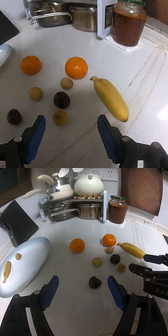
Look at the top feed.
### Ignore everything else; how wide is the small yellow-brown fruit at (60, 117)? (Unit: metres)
Around 0.023 m.

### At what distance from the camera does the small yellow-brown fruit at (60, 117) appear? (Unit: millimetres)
Around 160 mm.

